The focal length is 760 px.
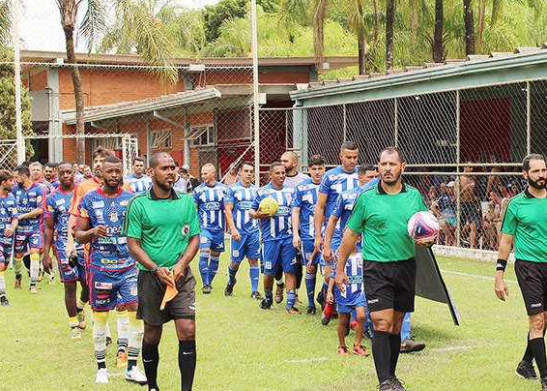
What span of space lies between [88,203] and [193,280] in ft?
4.94

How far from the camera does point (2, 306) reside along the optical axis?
1054 cm

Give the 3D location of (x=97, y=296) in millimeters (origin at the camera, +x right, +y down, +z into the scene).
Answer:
(-1546, 887, 6697)

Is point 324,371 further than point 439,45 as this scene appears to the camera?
No

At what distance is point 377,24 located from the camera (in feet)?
96.0

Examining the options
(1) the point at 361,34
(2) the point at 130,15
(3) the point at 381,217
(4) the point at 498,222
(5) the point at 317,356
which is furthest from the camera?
(1) the point at 361,34

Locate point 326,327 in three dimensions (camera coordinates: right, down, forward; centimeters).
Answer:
(60, 151, 864)

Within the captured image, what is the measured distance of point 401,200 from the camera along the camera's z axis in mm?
5821

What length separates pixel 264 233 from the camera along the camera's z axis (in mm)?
10101

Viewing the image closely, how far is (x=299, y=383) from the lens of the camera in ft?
20.5

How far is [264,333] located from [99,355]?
2.29 m

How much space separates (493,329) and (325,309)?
75.7 inches

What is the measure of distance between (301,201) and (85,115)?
68.1ft

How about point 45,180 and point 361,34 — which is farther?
point 361,34

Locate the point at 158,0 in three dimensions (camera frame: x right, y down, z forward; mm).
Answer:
(-3927, -6634, 26045)

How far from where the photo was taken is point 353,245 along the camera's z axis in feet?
19.7

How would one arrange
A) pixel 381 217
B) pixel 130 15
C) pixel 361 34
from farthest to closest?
pixel 361 34
pixel 130 15
pixel 381 217

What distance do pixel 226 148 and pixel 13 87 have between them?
12.8 meters

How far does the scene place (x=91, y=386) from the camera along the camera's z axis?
6327 millimetres

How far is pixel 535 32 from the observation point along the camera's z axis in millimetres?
42718

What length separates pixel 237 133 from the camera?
889 inches

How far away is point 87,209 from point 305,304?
14.7ft
